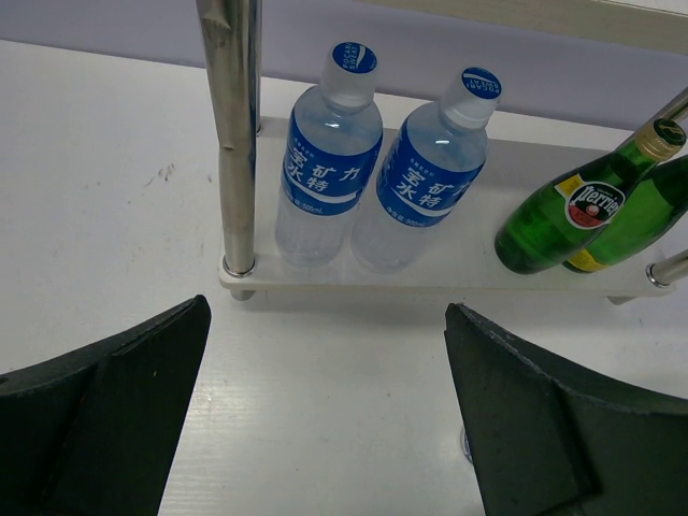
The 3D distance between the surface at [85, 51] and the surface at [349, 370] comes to 52.1 cm.
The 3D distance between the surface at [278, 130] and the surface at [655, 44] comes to 35.0 cm.
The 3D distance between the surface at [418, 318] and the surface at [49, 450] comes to 41.8 cm.
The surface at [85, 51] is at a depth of 53.5 cm.
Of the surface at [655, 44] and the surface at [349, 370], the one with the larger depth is the surface at [349, 370].
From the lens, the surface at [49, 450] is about 7.0 cm away.
